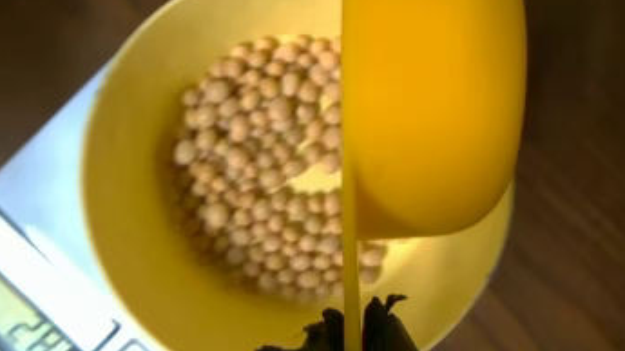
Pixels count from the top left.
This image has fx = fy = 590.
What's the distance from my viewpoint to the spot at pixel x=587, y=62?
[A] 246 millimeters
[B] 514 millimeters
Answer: A
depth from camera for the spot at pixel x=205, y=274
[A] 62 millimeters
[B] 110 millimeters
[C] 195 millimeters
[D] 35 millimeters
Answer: C
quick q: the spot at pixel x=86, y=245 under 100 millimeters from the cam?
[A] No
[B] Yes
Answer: A
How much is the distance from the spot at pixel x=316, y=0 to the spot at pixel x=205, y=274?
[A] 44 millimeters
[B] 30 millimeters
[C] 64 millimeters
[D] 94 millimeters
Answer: D
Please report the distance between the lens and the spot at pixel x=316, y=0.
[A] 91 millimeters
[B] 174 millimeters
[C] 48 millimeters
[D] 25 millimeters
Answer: B
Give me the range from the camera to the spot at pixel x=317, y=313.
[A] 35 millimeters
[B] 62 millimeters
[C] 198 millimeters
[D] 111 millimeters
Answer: C
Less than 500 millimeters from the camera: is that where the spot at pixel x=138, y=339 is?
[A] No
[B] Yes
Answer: B
